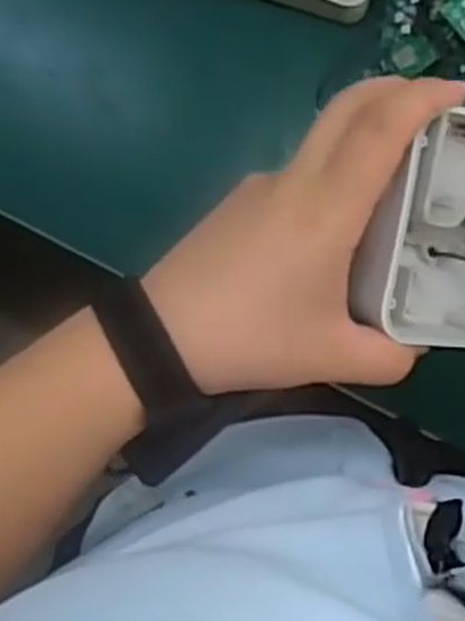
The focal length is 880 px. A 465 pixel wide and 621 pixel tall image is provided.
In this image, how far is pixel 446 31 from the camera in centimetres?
59.3

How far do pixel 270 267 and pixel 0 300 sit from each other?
3.502 feet

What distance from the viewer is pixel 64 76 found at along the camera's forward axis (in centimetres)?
66.4

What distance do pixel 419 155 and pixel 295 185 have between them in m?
0.052

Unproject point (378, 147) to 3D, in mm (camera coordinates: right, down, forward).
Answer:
(55, -62, 334)

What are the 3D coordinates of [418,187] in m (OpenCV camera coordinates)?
(0.075, -0.050, 0.357)

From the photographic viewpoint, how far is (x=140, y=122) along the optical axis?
2.204 feet

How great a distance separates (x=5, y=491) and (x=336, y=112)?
20.2cm

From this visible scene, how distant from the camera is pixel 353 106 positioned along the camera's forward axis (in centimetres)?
35.8

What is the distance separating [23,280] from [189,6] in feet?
2.525

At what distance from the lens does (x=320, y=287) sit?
351 millimetres

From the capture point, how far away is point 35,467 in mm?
346

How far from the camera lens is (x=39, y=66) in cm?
66.2

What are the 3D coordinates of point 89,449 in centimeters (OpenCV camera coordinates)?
(-5.7, 5.5, 34.9)

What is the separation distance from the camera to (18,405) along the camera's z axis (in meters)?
0.349

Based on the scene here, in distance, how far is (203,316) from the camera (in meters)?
0.339

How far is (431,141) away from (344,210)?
47 mm
